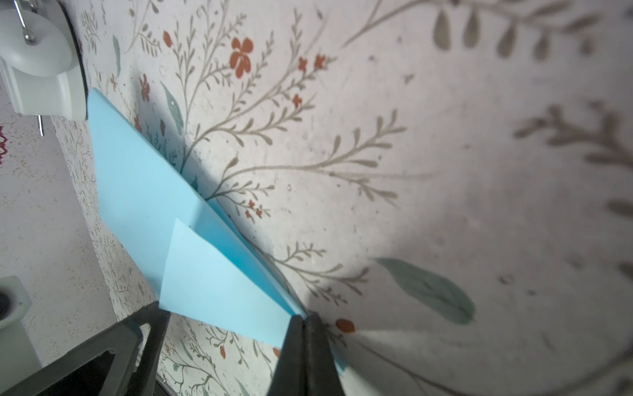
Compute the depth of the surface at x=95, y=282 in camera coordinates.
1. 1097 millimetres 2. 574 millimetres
2
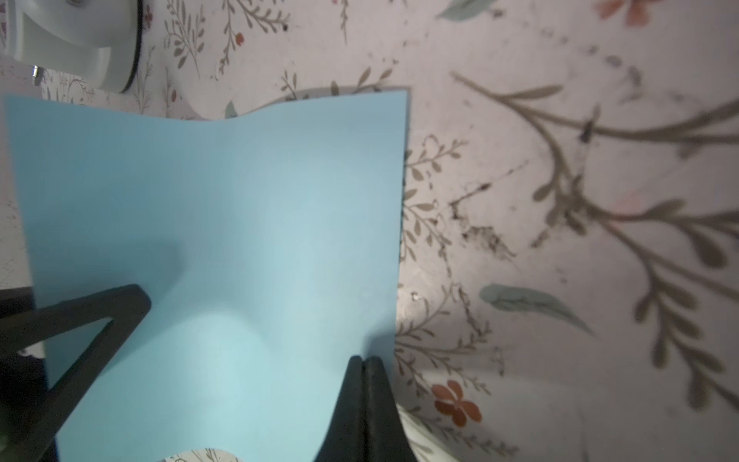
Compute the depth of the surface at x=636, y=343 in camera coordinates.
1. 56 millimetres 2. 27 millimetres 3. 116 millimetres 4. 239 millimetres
1
